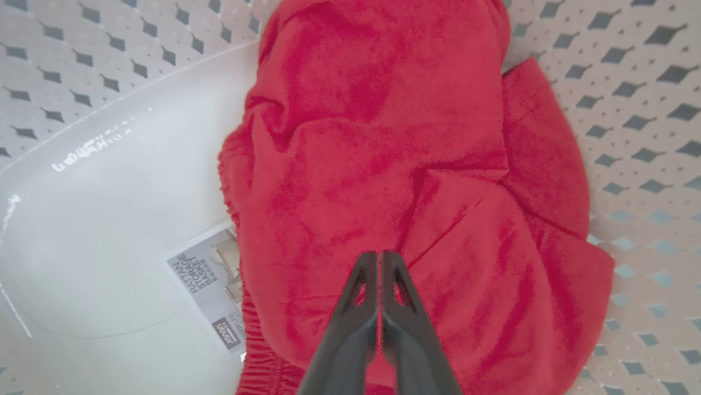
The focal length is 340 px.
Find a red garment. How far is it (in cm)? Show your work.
Pixel: (400, 150)
Opposite edges: (237, 229), (587, 227)
Span in the image = √((587 − 237)² + (229 − 227)²) = 350 px
Physical span ≈ 13.6 cm
Distance from the camera = focal length × physical span / span in the image = 340 × 13.6 / 350 = 13.2 cm
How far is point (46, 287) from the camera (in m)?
0.134
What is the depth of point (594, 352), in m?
0.129
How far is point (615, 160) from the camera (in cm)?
11.7
